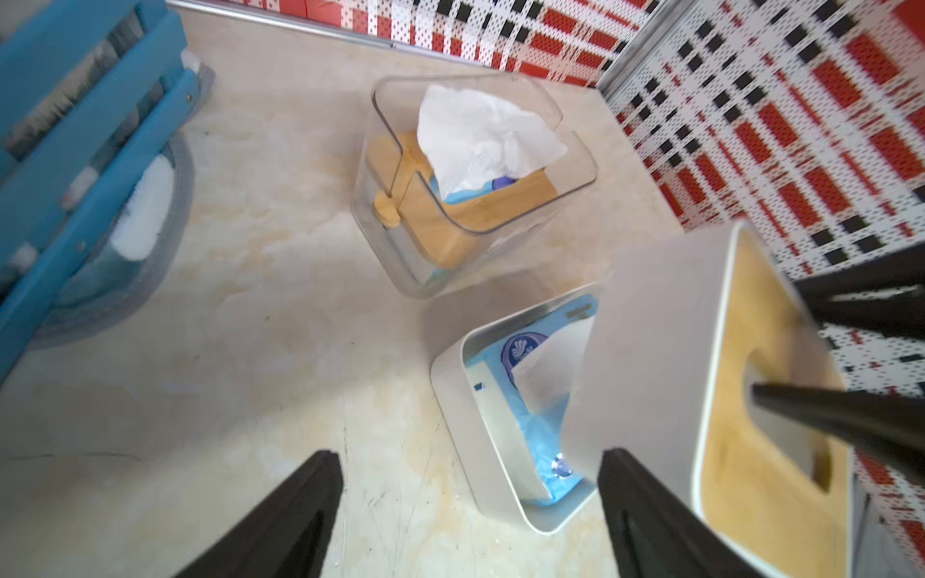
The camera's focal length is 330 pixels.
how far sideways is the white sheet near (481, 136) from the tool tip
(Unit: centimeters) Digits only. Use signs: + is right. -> 1.1
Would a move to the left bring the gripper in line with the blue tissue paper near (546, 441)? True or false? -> False
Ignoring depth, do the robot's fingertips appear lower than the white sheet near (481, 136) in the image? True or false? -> True
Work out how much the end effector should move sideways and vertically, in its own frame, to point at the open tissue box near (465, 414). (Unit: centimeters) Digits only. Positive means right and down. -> -0.2, 8.5
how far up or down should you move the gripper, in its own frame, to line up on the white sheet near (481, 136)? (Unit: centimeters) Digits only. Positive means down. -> -7.0
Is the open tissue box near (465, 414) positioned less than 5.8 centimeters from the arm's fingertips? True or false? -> False
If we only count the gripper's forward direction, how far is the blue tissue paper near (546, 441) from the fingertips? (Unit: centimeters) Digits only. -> 8.3
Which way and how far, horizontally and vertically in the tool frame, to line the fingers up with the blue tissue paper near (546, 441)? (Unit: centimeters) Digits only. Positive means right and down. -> 5.1, 9.2
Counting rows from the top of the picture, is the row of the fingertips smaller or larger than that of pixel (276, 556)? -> Smaller
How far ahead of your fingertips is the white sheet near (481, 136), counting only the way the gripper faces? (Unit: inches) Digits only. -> 8.9
